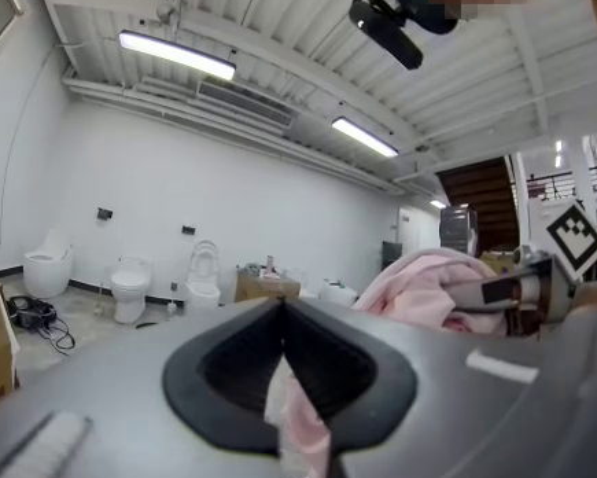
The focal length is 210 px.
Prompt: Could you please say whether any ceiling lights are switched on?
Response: Yes, they are.

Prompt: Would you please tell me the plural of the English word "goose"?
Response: Geese

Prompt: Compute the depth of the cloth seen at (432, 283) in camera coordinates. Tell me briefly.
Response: 0.19 meters.

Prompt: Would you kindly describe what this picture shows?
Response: A wide-angle view from a gripper shows a white-walled room with several toilets along the wall, ceiling lights above, and a bundle of pink fabric on the right.

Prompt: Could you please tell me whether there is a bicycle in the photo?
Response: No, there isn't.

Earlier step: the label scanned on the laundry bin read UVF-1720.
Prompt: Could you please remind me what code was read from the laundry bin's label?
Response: UVF-1720

